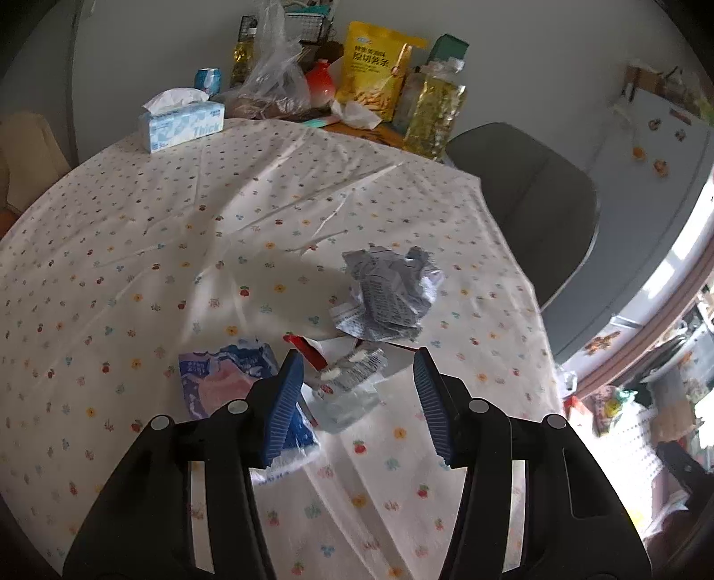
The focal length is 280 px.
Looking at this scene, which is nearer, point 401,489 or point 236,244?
point 401,489

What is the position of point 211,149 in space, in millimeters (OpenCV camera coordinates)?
(-214, -200, 326)

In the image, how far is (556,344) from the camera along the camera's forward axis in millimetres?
910

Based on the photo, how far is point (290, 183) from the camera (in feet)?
0.98

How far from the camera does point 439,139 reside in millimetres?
476

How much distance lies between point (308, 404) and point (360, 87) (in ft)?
2.36

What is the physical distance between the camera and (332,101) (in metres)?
0.57

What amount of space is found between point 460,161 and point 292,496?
762 millimetres

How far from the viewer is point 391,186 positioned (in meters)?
0.36

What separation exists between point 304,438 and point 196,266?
147 millimetres

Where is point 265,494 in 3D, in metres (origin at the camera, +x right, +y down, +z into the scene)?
(-0.045, 0.103, 0.101)

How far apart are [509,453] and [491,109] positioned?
1044 mm

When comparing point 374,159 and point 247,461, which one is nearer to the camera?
point 247,461

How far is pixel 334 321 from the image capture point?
16.9 centimetres

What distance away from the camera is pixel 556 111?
666 millimetres

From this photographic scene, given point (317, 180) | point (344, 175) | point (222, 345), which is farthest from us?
point (344, 175)

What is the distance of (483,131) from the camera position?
620 millimetres
